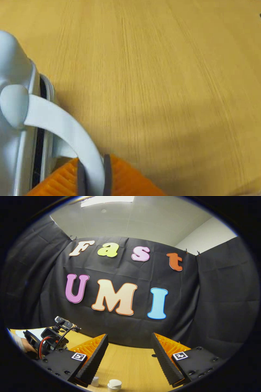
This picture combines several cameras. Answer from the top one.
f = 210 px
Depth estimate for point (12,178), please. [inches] 4.7 inches.
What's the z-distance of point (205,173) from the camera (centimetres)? 25.5 centimetres.
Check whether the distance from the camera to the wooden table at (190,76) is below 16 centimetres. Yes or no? No.
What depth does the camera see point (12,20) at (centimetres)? 40.2 centimetres.
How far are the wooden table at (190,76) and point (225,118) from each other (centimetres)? 10.0 centimetres.
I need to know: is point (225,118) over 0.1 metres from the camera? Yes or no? Yes.
